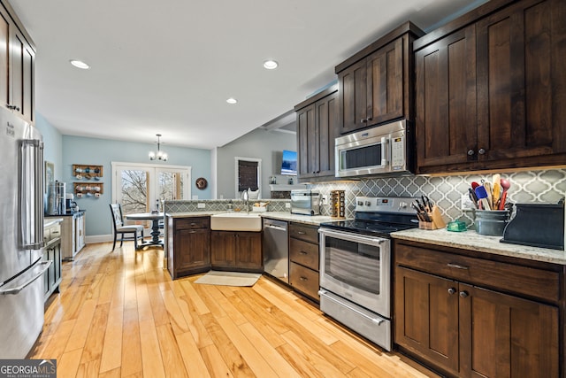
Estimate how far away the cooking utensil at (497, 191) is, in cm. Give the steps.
Opposite edges: (496, 173), (496, 209)
Physical span ≈ 24.2 cm
Apparent span = 209 − 173 = 36 px
Focal length ≈ 240 px
Distance = focal length × physical span ÷ apparent span = 240 × 24.2 ÷ 36 = 161.3 cm
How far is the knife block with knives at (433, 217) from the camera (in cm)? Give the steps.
Opposite edges: (418, 223), (445, 224)
Physical span ≈ 21.5 cm
Apparent span = √((445 − 418)² + (224 − 223)²) = 27 px
Distance = focal length × physical span ÷ apparent span = 240 × 21.5 ÷ 27 = 191.1 cm
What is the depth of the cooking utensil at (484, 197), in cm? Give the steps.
Opposite edges: (478, 185), (487, 209)
Physical span ≈ 17.6 cm
Apparent span = √((487 − 478)² + (209 − 185)²) = 26 px
Distance = focal length × physical span ÷ apparent span = 240 × 17.6 ÷ 26 = 162.5 cm
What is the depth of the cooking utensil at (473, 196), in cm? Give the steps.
Opposite edges: (470, 188), (475, 208)
Physical span ≈ 15.2 cm
Apparent span = √((475 − 470)² + (208 − 188)²) = 21 px
Distance = focal length × physical span ÷ apparent span = 240 × 15.2 ÷ 21 = 173.7 cm
